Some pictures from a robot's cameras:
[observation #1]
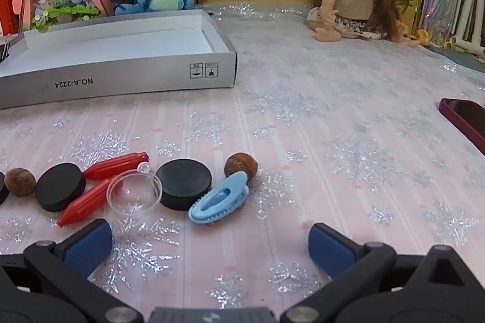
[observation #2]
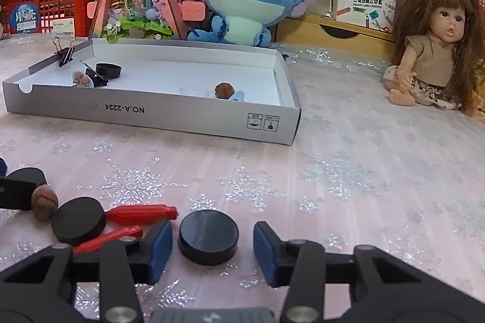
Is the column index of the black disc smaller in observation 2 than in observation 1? no
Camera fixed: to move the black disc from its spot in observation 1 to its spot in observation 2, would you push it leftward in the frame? no
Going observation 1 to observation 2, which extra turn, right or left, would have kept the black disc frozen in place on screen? right
